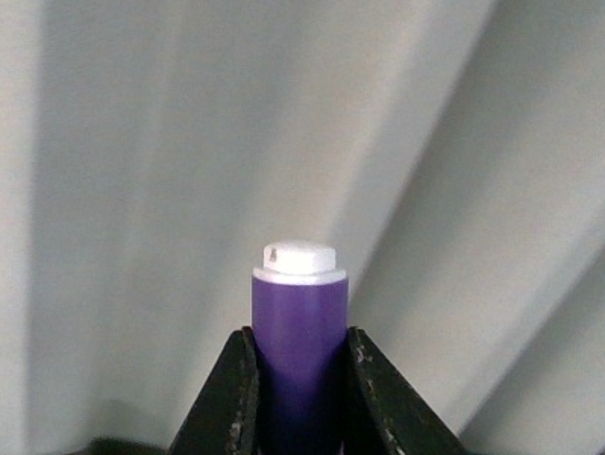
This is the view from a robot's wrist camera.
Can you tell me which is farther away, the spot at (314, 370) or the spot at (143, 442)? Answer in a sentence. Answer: Of the spot at (314, 370) and the spot at (143, 442), the more remote from the camera is the spot at (143, 442).
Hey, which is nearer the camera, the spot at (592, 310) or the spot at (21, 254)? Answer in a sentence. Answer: Measured from the camera, the closer of the spot at (592, 310) and the spot at (21, 254) is the spot at (21, 254).
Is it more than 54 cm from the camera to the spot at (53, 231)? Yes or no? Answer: No.
